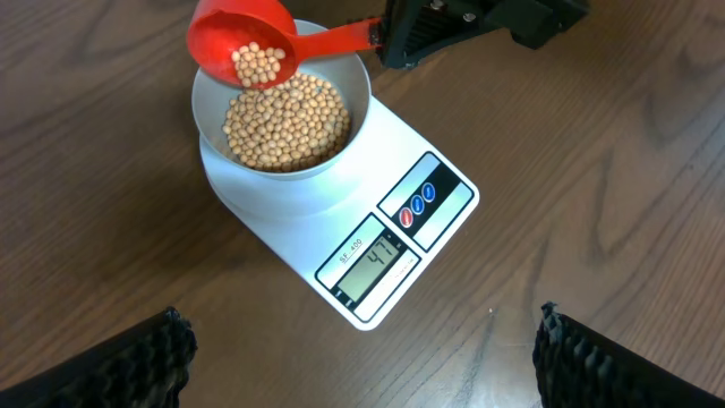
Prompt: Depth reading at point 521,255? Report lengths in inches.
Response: 12.4 inches

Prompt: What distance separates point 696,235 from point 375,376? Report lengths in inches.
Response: 12.4 inches

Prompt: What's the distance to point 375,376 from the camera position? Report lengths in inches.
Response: 11.1 inches

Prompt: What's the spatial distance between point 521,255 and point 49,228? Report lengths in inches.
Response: 15.4 inches

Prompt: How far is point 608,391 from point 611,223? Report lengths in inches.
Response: 12.2 inches

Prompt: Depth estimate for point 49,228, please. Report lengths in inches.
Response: 11.6 inches

